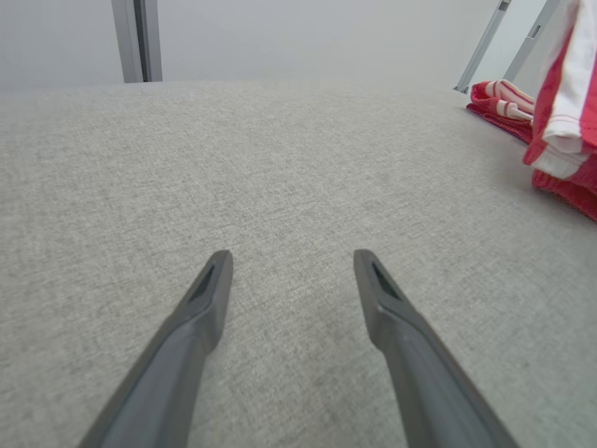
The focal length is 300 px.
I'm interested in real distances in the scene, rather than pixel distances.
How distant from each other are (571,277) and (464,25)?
1.005m

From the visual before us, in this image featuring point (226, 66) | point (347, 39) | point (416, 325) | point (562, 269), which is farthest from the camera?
point (347, 39)

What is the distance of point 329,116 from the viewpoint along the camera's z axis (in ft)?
0.826

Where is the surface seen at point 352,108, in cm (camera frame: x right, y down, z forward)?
(4.9, -10.4, 28.0)

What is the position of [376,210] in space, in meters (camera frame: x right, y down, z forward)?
(0.041, -0.007, 0.161)

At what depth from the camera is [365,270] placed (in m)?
0.092

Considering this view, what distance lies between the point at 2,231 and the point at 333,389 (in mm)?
131

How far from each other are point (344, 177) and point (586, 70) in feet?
0.586

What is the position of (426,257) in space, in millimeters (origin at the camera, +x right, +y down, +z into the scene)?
(60, 16, 142)

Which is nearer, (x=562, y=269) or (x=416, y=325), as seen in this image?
(x=416, y=325)

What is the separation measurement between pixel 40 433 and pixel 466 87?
128.6 centimetres

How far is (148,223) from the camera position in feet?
0.411

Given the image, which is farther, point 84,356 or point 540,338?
point 540,338

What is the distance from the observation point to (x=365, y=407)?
0.291ft

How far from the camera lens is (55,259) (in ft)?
0.344

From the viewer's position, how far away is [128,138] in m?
0.172

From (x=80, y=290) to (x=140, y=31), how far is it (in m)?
0.543

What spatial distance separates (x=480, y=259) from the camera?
5.91 inches

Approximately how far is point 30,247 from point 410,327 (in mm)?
129

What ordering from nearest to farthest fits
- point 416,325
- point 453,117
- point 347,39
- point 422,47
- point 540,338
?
1. point 416,325
2. point 540,338
3. point 453,117
4. point 347,39
5. point 422,47

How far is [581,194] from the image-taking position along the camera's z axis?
8.31 inches

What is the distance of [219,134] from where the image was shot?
193 mm
